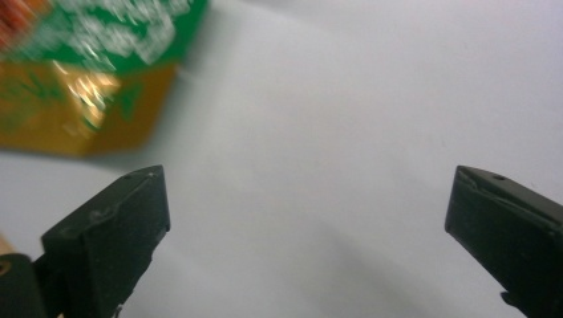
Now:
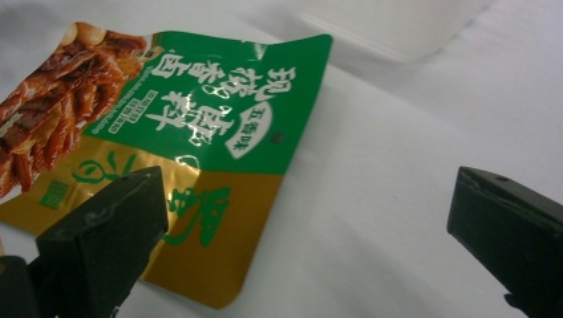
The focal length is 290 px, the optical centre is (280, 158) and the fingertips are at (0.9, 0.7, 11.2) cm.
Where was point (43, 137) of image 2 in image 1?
out of view
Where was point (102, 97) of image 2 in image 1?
[17, 33]
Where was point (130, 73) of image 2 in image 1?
[41, 10]
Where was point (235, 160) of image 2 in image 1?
[148, 66]
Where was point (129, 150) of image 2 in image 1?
[52, 71]
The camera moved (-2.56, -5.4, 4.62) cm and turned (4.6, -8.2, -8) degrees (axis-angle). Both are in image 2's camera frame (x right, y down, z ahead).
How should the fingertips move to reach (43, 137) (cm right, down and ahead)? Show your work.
In image 1: out of view, so can't triangulate
Depth by eye ≈ 17.5 cm
Right of the camera ≈ -14.5 cm
Down from the camera ≈ -1.3 cm
Offset = (right, down, depth) − fingertips = (-14.5, -1.3, 17.5) − (0.9, 0.7, 11.2) = (-15.4, -2.0, 6.3) cm
Between the fingers? no
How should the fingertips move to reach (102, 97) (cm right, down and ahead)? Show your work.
In image 1: (17, 33)
Lens distortion: small
Corrected for the turn = (17, 33) rotated by (-4.6, 8.2, 8) degrees = (106, 43)
Disparity in y = 43 − 97 = -54 px
Pixels from centre = 43 − 158 = -115 px
Depth = (focal length × move down − pixels from centre × move ahead) ÷ disparity = (290 × (-5.4) − (-115) × 4.62) ÷ (-54) = (-1566 − (-531.3)) ÷ (-54) = -1034.7 ÷ (-54) = 19.2 cm
Right of the camera ≈ -11.9 cm
Down from the camera ≈ -4.1 cm
Offset = (right, down, depth) − fingertips = (-11.9, -4.1, 19.2) − (0.9, 0.7, 11.2) = (-12.8, -4.8, 8.0) cm
Between the fingers? no
